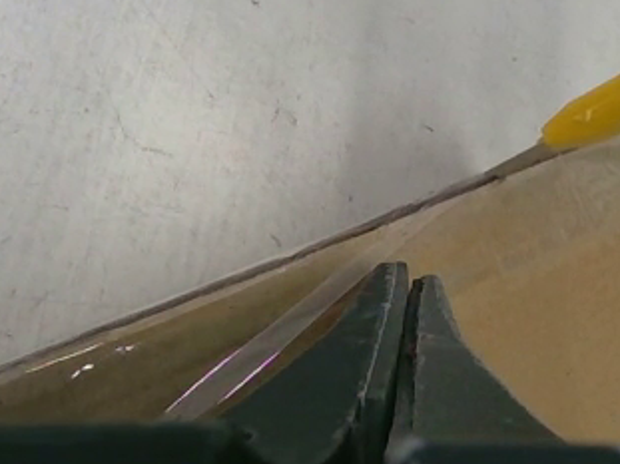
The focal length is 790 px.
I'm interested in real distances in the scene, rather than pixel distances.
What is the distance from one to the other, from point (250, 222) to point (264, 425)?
0.14m

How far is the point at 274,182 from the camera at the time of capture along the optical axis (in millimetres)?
219

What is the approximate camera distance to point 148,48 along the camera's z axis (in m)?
0.21

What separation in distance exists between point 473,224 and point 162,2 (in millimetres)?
101

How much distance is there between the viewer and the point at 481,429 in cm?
7.7

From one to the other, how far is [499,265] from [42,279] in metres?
0.11

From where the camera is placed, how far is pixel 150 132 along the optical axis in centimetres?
20.4

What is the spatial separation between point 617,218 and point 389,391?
152mm

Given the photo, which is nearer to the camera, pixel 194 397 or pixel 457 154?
pixel 194 397

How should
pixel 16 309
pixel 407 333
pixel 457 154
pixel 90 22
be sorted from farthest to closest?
pixel 457 154
pixel 90 22
pixel 16 309
pixel 407 333

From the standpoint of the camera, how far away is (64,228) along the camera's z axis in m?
0.19

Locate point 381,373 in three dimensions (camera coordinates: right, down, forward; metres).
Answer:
(0.009, 0.017, 0.095)

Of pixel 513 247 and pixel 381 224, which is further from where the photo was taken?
pixel 381 224

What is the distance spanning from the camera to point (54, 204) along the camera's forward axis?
188 millimetres

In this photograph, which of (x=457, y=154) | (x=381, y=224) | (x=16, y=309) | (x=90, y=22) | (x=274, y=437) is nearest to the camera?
(x=274, y=437)

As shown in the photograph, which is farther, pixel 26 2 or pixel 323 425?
pixel 26 2

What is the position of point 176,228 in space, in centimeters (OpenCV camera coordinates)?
(-3.2, -0.1, 20.2)

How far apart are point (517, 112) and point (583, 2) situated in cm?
8.0

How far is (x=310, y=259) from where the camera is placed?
0.689ft

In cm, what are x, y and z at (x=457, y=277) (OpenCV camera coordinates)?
(3.7, 1.2, 19.6)

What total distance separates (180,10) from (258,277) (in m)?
0.07

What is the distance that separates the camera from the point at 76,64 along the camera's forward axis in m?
0.20

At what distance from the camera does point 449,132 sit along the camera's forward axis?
10.23 inches
